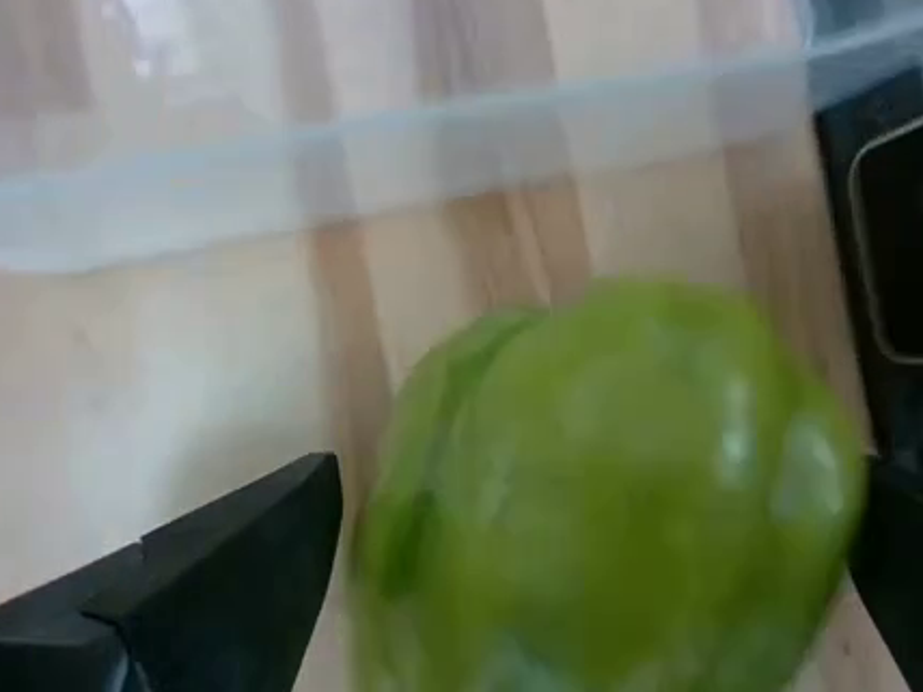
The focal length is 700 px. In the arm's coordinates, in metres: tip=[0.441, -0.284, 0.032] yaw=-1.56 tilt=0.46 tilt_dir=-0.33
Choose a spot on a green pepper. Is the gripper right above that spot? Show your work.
Green pepper: pixel (602, 514)
Going straight down, the gripper lands at: (586, 489)
Offset right in the picture ≈ -0.004 m
Offset up in the picture ≈ 0.000 m
Picture right, in the arm's axes = (cos(yaw), sin(yaw)) = (cos(-1.56), sin(-1.56)) = (0.011, -1.000)
Picture up, in the arm's axes = (-sin(yaw), cos(yaw)) = (1.000, 0.011)
Move = offset right × picture right + offset up × picture up = -0.004 × (0.011, -1.000) + 0.000 × (1.000, 0.011) = (0.000, 0.004) m
Goal = tip + move = (0.441, -0.284) + (0.000, 0.004) = (0.441, -0.280) m
Length of the move = √(0.000² + 0.004²) = 0.004 m
Lined up (within 0.02 m)? 0.004 < 0.02, so yes
